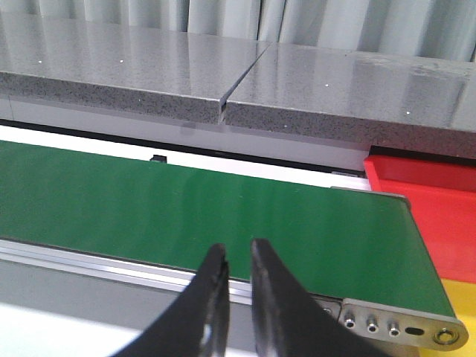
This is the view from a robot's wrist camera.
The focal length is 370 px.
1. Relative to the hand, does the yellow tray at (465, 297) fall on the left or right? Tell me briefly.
Confirmed: right.
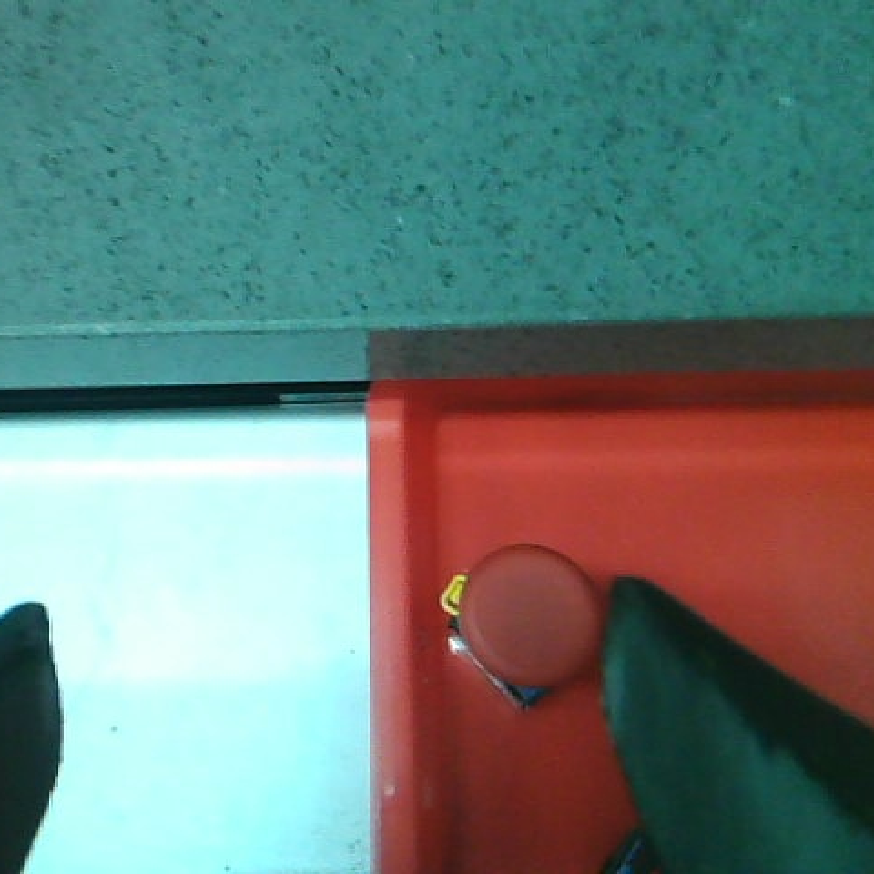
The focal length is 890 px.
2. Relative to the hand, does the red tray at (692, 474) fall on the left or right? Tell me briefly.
Confirmed: right.
